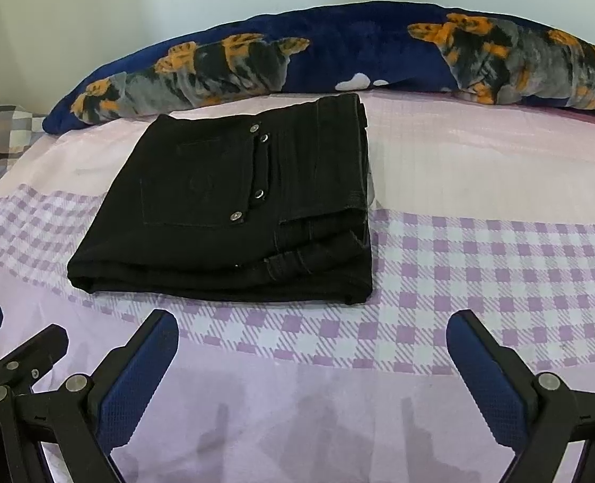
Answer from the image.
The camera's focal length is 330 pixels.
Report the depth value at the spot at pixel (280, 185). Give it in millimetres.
Around 252 mm.

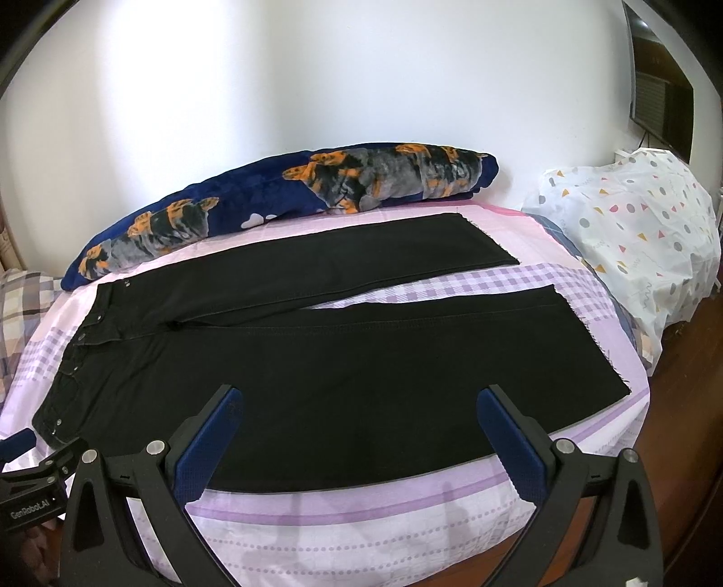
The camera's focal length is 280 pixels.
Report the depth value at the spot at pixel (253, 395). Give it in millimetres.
Around 249 mm.

